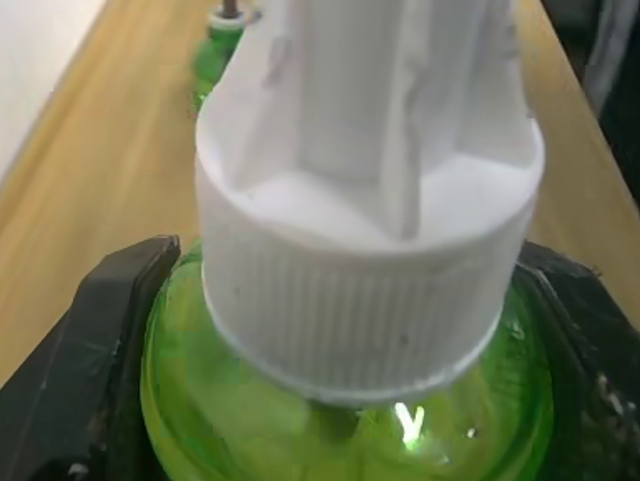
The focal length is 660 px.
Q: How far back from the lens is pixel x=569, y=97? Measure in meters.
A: The distance between the lens and pixel x=569, y=97 is 0.346 m.
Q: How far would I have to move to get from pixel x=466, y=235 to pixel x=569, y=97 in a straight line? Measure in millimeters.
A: Straight-line distance, pixel x=466, y=235 to pixel x=569, y=97: 322 mm.
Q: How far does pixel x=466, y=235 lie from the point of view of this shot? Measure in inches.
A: Pixel x=466, y=235 appears at a camera distance of 2.2 in.
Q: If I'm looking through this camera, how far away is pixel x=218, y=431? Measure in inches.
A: Looking through the camera, pixel x=218, y=431 is about 2.5 in away.
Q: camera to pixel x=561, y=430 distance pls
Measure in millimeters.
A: The z-distance from the camera to pixel x=561, y=430 is 71 mm.
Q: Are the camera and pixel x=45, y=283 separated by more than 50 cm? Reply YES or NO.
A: NO
